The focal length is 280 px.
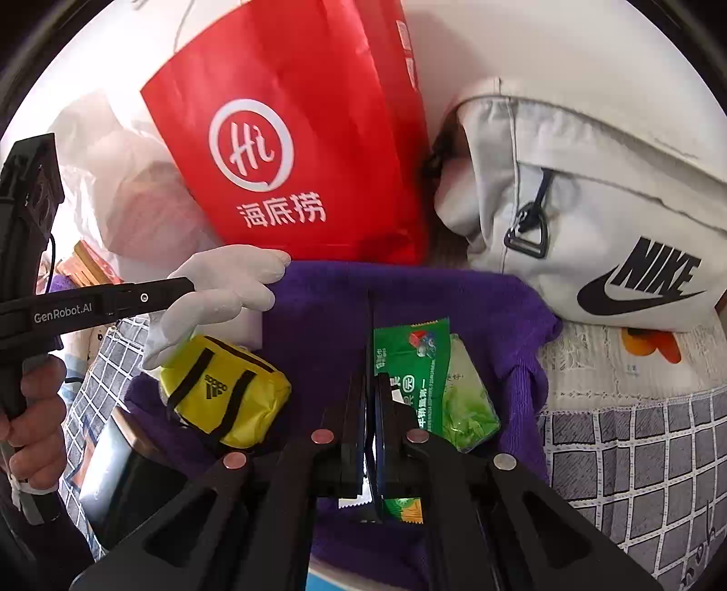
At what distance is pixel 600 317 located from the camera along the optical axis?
16.9 centimetres

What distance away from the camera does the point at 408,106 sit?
0.172m

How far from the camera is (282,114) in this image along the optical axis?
15.3cm

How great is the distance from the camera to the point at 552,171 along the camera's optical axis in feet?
0.445

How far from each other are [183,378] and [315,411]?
0.110 m

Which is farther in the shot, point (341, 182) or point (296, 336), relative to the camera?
point (296, 336)

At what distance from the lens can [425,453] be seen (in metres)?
0.069

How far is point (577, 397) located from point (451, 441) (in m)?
0.106

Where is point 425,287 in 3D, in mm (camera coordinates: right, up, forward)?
(44, 17, 216)

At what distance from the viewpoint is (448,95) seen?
20.5 centimetres

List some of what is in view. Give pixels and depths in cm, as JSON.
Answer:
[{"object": "green snack packet", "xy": [409, 359], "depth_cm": 17.2}, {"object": "small yellow bag", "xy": [227, 391], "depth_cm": 18.1}, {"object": "purple cloth-lined box", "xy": [409, 282], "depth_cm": 22.1}, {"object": "glove", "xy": [218, 291], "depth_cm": 14.7}, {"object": "red paper bag", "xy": [282, 137], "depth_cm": 16.8}, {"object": "grey Nike bag", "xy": [591, 205], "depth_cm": 12.9}]

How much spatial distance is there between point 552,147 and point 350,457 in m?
0.195

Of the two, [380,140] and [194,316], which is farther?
[380,140]

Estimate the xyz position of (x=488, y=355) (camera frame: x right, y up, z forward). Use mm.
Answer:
(80, -31, 176)

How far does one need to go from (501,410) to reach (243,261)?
0.190 m

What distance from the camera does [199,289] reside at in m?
0.162

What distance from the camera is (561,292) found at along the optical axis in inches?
6.83

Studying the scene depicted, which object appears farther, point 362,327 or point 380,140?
point 362,327
